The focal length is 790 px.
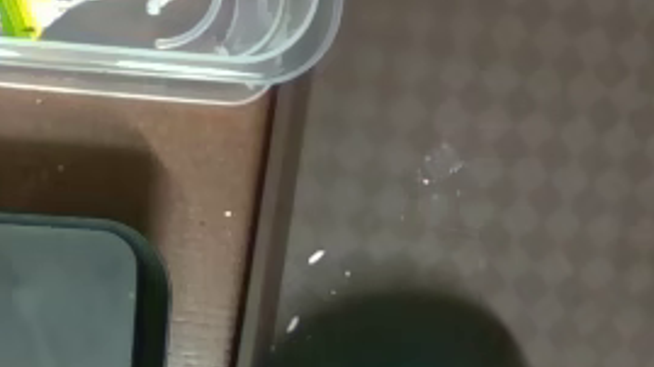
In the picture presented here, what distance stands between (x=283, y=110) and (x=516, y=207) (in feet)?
0.332

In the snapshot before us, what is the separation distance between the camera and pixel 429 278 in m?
0.324

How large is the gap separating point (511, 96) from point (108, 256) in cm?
16.8

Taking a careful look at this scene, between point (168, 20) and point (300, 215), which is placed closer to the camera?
point (168, 20)

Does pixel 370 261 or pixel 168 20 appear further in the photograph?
pixel 370 261

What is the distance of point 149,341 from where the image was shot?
296 millimetres

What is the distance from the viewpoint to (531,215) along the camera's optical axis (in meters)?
0.333

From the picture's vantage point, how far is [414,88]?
316mm

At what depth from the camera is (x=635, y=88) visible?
1.115 ft

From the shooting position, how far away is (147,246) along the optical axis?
0.293 meters

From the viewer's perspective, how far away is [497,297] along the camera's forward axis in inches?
13.06

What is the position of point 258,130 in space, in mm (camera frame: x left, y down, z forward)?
(27, -20, 303)

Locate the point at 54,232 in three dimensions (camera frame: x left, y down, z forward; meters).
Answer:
(0.102, 0.018, 0.283)

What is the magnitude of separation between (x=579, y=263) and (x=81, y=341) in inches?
7.88

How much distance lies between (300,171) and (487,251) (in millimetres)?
82

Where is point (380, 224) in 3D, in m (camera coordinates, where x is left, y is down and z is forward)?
(-0.019, 0.016, 0.317)

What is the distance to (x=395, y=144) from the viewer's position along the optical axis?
316mm

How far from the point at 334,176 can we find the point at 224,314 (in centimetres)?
6.8

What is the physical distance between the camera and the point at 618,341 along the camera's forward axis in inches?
13.66

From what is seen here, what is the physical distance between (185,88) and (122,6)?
0.125 ft
